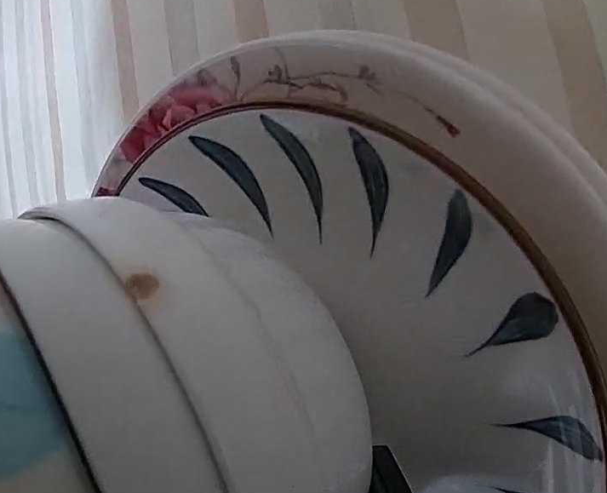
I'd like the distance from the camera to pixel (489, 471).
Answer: about 9.6 cm
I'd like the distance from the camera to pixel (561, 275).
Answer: about 7.6 cm
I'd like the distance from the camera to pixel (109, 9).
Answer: about 21.8 cm
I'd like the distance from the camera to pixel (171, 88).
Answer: about 12.9 cm
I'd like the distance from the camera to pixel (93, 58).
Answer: about 23.1 cm
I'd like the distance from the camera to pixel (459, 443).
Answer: about 10.1 cm
